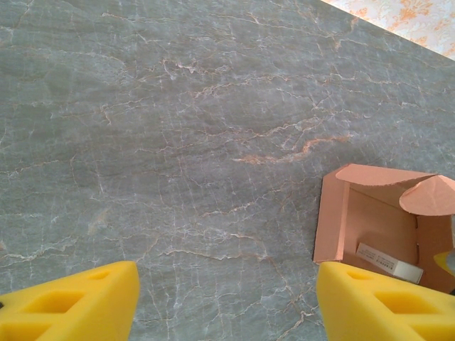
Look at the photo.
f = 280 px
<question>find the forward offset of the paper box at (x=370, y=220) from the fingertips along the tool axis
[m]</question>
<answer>0.209 m</answer>
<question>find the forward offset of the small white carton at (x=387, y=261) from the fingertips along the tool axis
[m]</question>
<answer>0.140 m</answer>
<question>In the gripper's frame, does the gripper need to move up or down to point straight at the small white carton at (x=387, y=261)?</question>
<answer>Down</answer>
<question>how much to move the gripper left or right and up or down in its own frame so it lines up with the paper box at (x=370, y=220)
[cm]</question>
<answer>Right 17.1 cm / down 12.7 cm</answer>
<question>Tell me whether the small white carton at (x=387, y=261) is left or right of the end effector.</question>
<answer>Right</answer>
